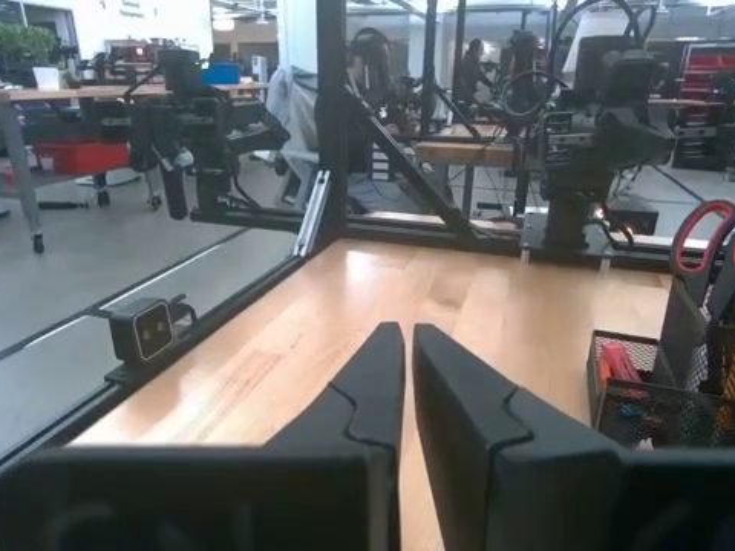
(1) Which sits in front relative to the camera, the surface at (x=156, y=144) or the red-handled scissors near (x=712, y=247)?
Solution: red-handled scissors near (x=712, y=247)
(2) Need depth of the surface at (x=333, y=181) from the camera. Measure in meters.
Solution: 0.786
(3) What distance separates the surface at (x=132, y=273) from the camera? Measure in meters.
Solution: 2.908
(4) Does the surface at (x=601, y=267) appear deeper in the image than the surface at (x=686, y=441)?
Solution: Yes.
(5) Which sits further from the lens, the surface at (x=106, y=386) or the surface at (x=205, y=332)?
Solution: surface at (x=205, y=332)
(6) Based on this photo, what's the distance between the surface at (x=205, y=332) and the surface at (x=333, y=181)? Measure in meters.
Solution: 0.363
